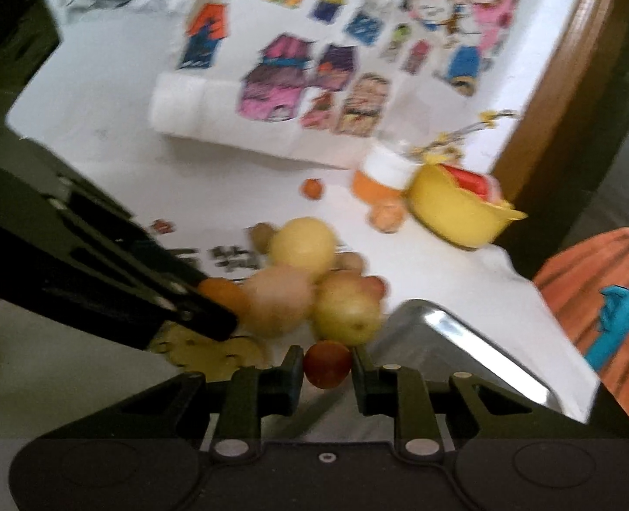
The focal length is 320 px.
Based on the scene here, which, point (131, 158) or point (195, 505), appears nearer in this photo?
point (195, 505)

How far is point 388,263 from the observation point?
364mm

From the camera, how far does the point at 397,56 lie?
1.264ft

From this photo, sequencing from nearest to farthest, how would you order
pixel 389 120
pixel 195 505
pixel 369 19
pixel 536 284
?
pixel 195 505
pixel 369 19
pixel 389 120
pixel 536 284

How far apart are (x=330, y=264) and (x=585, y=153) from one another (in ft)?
2.44

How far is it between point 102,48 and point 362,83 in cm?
32.0

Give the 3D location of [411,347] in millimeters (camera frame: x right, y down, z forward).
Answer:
(81, 78, 259)

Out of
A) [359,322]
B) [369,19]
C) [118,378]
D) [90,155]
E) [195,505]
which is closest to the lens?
[195,505]

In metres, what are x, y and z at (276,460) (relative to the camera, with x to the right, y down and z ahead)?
(-0.007, 0.037, 0.050)

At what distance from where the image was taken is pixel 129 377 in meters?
0.15

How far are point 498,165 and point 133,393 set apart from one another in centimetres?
67.0

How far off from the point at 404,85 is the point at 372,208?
20.2 centimetres

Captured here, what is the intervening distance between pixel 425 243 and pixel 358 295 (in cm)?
28.3

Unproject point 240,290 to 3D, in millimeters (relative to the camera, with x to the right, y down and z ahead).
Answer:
(-41, 19, 175)

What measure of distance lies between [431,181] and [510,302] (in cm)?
21.7

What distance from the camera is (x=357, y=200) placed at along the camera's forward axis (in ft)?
1.57

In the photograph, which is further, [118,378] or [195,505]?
[118,378]

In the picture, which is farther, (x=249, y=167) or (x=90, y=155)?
(x=249, y=167)

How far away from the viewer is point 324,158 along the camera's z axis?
451 mm

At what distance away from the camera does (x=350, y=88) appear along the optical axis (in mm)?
386

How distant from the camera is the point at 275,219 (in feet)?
1.13

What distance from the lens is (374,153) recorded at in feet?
1.45

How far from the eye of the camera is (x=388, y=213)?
0.41m
